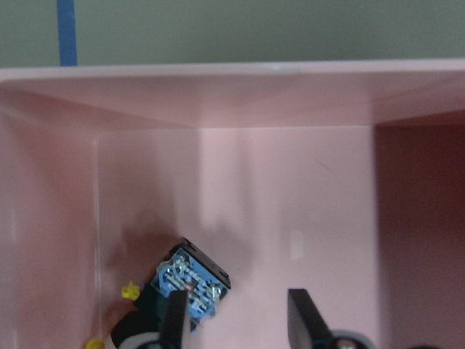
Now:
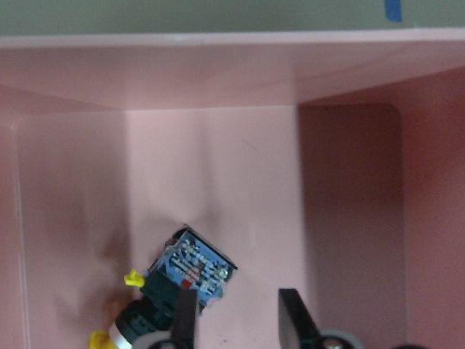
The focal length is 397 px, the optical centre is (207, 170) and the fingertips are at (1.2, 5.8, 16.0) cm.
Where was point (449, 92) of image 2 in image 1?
out of view
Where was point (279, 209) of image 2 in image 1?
[351, 230]
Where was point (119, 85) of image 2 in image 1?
[196, 107]
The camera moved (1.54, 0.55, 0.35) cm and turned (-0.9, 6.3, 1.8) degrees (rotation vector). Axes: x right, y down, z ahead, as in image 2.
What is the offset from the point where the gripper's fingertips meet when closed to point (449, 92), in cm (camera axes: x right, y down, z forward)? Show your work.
In image 1: out of view, so can't triangulate
Depth by eye: about 18.9 cm
Right of the camera = (x - centre x) * depth / focal length = (449 - 207) * 18.9 / 397 = 11.5 cm
Down from the camera = (y - centre y) * depth / focal length = (92 - 170) * 18.9 / 397 = -3.7 cm
Offset = (right, down, depth) - fingertips = (11.5, -3.7, 18.9) - (1.2, 5.8, 16.0) = (10.3, -9.5, 2.9) cm
Between the fingers? no
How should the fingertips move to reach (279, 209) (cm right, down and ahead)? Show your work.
In image 1: (351, 230)
Lens distortion: small
Corrected for the turn = (351, 230) rotated by (0.9, -6.3, -1.8) degrees = (305, 218)
Disparity in x = 305 - 279 = 26 px
Pixels from centre = 305 - 207 = 98 px
Depth = (focal length * move right - pixels from centre * move ahead) / disparity = (397 * 1.54 - 98 * 0.35) / 26 = (611.38 - 34.3) / 26 = 577.08 / 26 = 22.2 cm
Right of the camera = (x - centre x) * depth / focal length = (279 - 207) * 22.2 / 397 = 4.0 cm
Down from the camera = (y - centre y) * depth / focal length = (209 - 170) * 22.2 / 397 = 2.2 cm
Offset = (right, down, depth) - fingertips = (4.0, 2.2, 22.2) - (1.2, 5.8, 16.0) = (2.8, -3.6, 6.2) cm
Between the fingers? no
